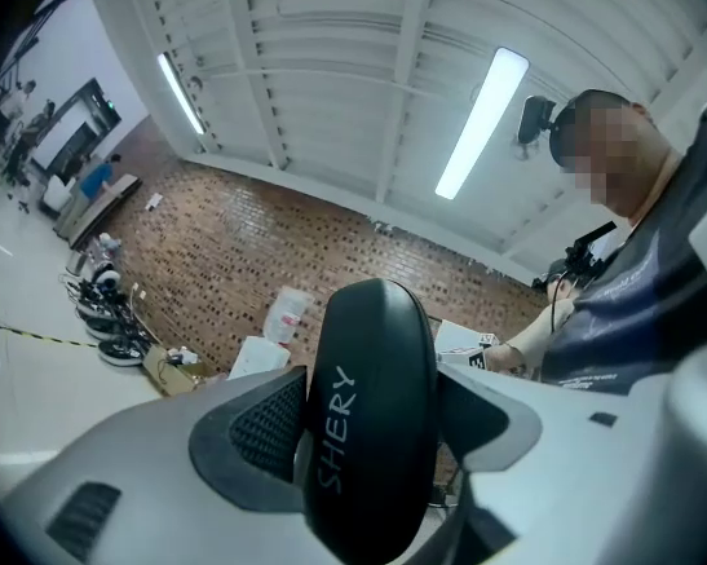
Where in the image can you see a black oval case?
(365,418)

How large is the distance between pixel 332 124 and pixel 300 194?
95.5 cm

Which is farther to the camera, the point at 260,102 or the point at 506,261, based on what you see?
the point at 506,261

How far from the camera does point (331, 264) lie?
2058 mm

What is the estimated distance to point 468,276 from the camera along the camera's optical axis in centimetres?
204.8

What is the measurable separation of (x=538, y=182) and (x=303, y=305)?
8.445 feet

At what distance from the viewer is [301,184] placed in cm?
241.3

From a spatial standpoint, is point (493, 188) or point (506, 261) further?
point (506, 261)

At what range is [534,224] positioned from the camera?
158.8 centimetres

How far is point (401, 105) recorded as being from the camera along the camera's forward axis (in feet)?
3.727

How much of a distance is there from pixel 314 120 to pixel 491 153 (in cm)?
190.5

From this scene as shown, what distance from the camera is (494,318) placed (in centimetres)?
189.2

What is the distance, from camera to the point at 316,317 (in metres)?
1.898

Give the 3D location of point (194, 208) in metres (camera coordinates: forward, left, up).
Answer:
(2.289, 2.317, 1.011)

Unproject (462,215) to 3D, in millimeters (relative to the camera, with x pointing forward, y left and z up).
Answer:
(2170, -1383, 851)

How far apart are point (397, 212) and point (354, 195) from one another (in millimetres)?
594

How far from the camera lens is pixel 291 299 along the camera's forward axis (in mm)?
1690
